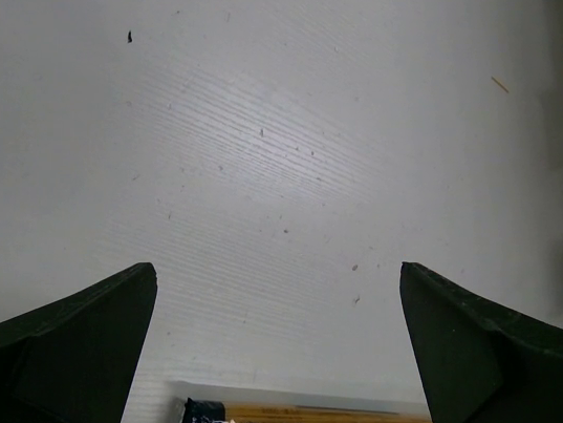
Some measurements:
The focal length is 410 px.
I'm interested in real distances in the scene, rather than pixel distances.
A straight line from pixel (293, 188) to pixel (37, 60) would be 7 inches long.
The z-distance from the camera to pixel (34, 118) is 9 inches.
Of pixel (293, 188) and pixel (17, 109), the one nearer the lens is pixel (17, 109).
Pixel (37, 60) lies at roughly 9 inches from the camera.
Pixel (399, 166) sits 14 inches from the camera.
